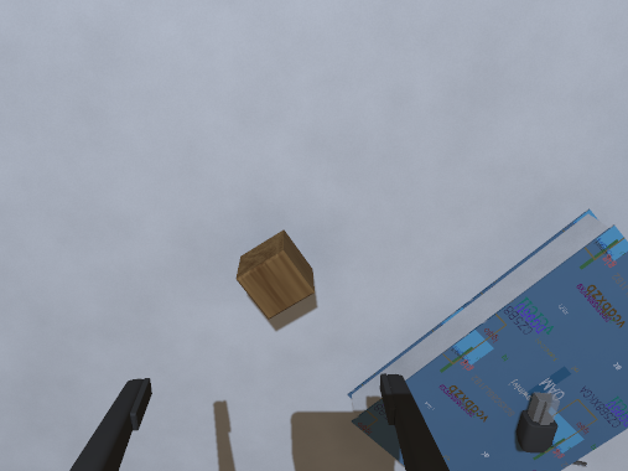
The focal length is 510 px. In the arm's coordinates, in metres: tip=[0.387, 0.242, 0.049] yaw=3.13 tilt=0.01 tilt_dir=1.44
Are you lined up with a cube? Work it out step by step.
Cube: pixel (275, 275)
Going straight down, the gripper lands at: (273, 278)
Gap right in the image ≈ 0.001 m
Gap up in the image ≈ 0.001 m
Image right, in the arm's axes = (cos(yaw), sin(yaw)) = (cos(3.13), sin(3.13)) = (-1.000, 0.012)
Image up, in the arm's axes = (-sin(yaw), cos(yaw)) = (-0.012, -1.000)
Move = gap right × image right + gap up × image up = 0.001 × (-1.000, 0.012) + 0.001 × (-0.012, -1.000) = (-0.001, -0.001) m
Target = tip + move = (0.387, 0.242) + (-0.001, -0.001) = (0.386, 0.241) m
Length of the move = √((-0.001)² + (-0.001)²) = 0.001 m
Lined up (within 0.02 m)? 0.001 < 0.02, so yes
